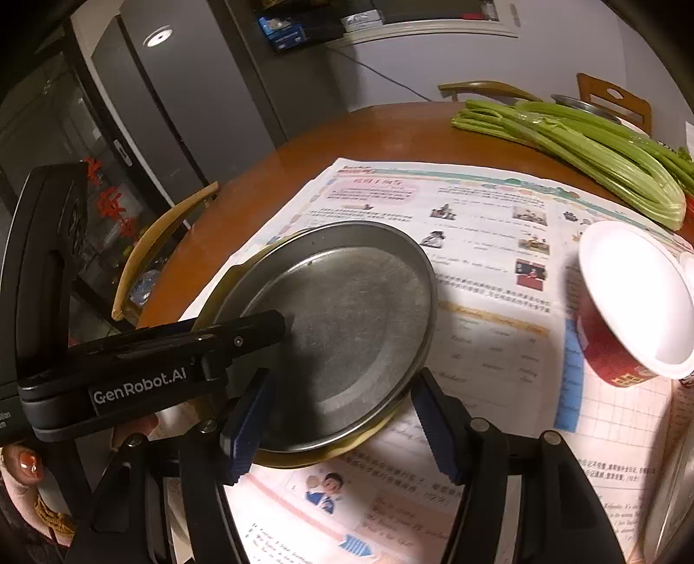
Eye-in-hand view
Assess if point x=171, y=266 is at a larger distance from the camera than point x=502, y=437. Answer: Yes.
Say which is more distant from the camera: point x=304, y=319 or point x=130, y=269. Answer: Point x=130, y=269 is the farther one.
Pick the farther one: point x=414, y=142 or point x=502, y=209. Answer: Point x=414, y=142, I'd say.
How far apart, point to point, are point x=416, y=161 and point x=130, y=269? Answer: Close to 67.2 cm.
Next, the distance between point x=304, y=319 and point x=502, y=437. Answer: It's about 12.5 cm.
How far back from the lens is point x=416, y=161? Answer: Approximately 29.8 cm.
